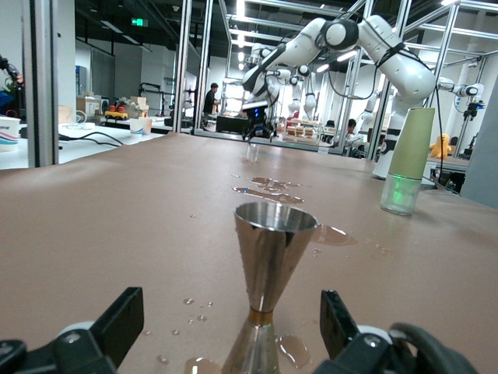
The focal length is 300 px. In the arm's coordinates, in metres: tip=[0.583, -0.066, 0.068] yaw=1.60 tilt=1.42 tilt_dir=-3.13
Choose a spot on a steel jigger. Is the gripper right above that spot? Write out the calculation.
Steel jigger: at (274, 231)
Where the gripper would land: (232, 304)
Error right in the picture ~ 0.016 m
Error up in the picture ~ -0.003 m
Picture right, in the arm's axes = (cos(yaw), sin(yaw)) = (cos(1.60), sin(1.60)) = (-0.029, 1.000)
Picture up, in the arm's axes = (-sin(yaw), cos(yaw)) = (-1.000, -0.029)
Move = error right * picture right + error up * picture up = 0.016 * (-0.029, 1.000) + (-0.003) * (-1.000, -0.029) = (0.003, 0.016) m
Target = tip + move = (0.583, -0.066) + (0.003, 0.016) = (0.586, -0.050) m
Length of the move = sqrt(0.003**2 + 0.016**2) = 0.016 m
Lined up (within 0.02 m)? 0.016 < 0.02, so yes
